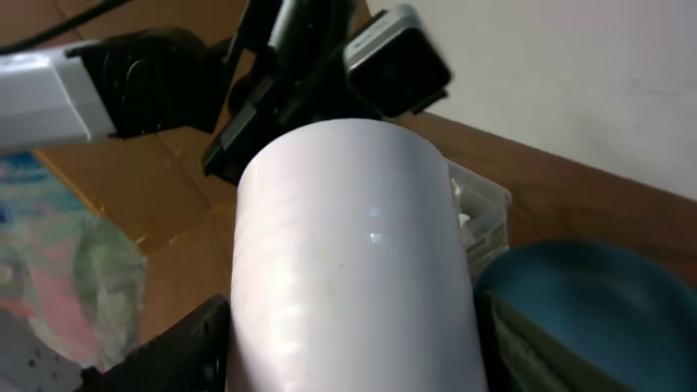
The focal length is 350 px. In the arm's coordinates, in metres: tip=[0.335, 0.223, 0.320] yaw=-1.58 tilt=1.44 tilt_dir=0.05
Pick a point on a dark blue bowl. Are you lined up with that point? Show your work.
Dark blue bowl: pixel (589, 305)
Going straight down, the gripper lands at: (344, 324)
Error right in the image ≈ 0.154 m
Error up in the image ≈ 0.198 m
Image right, in the arm's axes = (cos(yaw), sin(yaw)) = (cos(-1.58), sin(-1.58)) = (-0.009, -1.000)
Image up, in the arm's axes = (-sin(yaw), cos(yaw)) = (1.000, -0.009)
Move = error right · image right + error up · image up = 0.154 · (-0.009, -1.000) + 0.198 · (1.000, -0.009) = (0.197, -0.156) m
Target = tip + move = (0.335, 0.223) + (0.197, -0.156) = (0.532, 0.067) m
Length of the move = √(0.197² + (-0.156)²) = 0.251 m
Lined up (within 0.02 m)? 0.251 ≥ 0.02, so no
